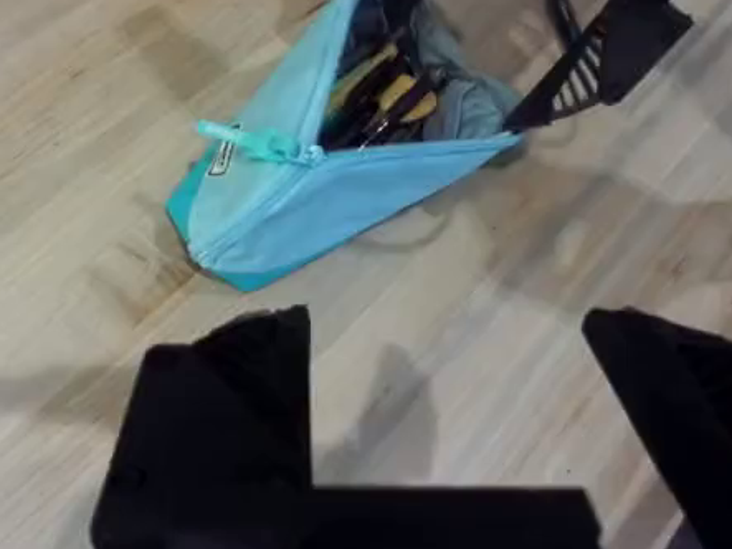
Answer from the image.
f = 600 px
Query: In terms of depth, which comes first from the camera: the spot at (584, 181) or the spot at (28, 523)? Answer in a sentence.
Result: Out of the spot at (584, 181) and the spot at (28, 523), closest to the camera is the spot at (28, 523).
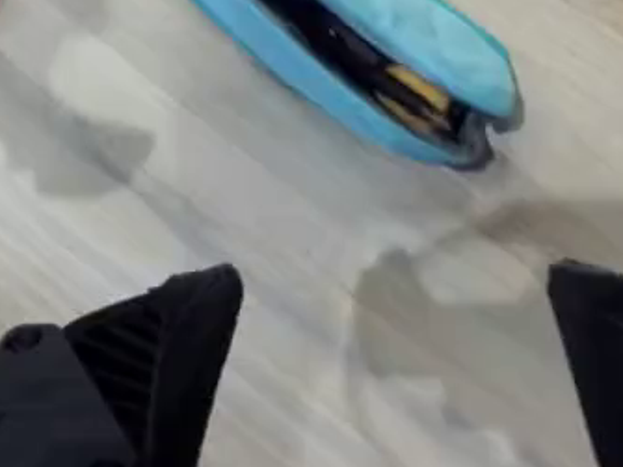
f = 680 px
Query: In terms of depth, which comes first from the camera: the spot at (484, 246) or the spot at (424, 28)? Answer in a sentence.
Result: Out of the spot at (484, 246) and the spot at (424, 28), closest to the camera is the spot at (424, 28).
